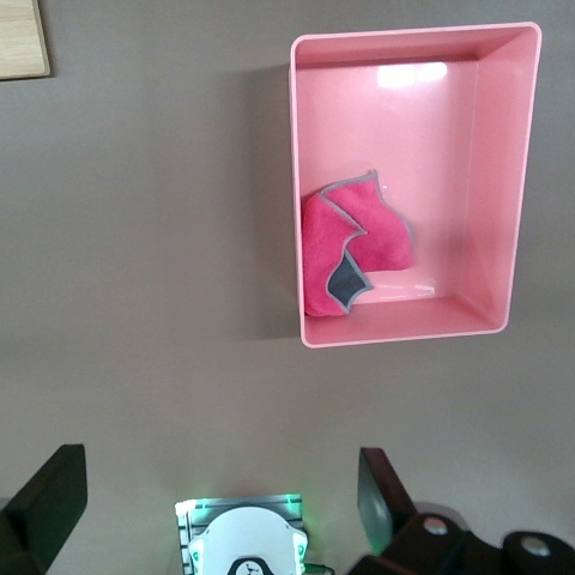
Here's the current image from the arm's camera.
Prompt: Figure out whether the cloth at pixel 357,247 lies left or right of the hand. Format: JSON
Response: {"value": "right"}

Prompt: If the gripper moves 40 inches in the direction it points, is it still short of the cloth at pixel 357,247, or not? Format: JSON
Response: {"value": false}

